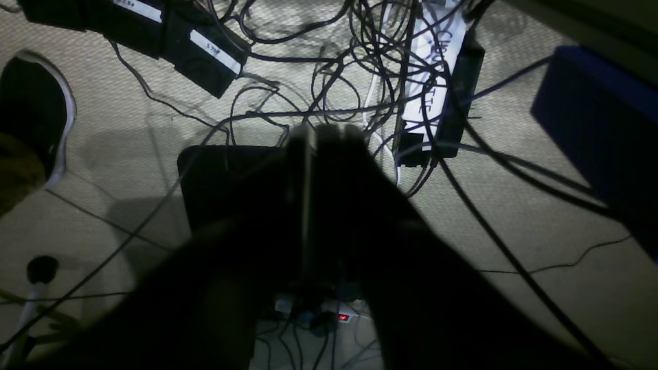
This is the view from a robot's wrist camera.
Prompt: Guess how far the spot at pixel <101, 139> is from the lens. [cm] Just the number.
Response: 80.1

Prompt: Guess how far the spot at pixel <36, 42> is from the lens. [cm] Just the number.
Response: 68.7

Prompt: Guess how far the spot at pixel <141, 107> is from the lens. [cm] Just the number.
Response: 75.4

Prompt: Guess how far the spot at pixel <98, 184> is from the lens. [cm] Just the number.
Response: 87.0

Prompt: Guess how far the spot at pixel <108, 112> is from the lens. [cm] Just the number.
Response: 76.7

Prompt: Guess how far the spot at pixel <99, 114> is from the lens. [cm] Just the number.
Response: 76.8

